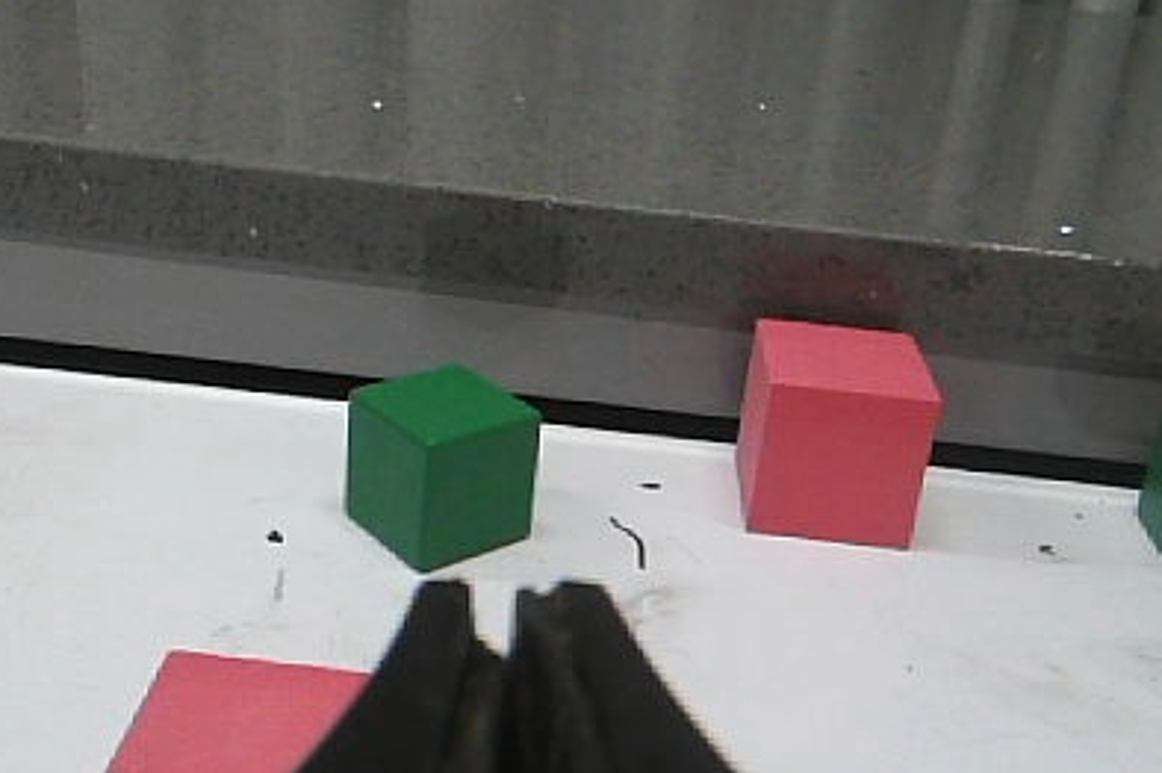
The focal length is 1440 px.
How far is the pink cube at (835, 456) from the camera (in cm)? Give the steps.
Physical span: about 8.0 cm
Opposite edges: (826, 539), (851, 328)
Span in pixels = sqrt((851 - 826)^2 + (539 - 328)^2) = 212 px
Distance from the camera = focal length * physical span / span in pixels = 1440 * 8.0 / 212 = 54.3 cm
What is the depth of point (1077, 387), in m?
0.571
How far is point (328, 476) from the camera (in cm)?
53.4
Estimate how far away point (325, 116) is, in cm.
63.1
